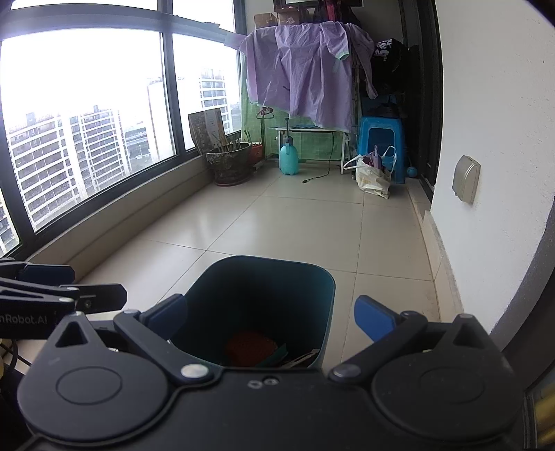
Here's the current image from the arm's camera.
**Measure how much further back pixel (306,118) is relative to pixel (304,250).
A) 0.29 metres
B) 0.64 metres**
B

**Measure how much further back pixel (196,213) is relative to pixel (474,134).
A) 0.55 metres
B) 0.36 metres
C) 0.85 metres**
C

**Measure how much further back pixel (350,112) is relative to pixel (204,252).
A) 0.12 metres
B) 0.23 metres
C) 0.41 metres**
C

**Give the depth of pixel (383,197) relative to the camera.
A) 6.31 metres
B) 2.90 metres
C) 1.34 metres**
C

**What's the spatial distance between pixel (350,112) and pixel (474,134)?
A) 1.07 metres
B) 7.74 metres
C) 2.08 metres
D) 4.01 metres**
A

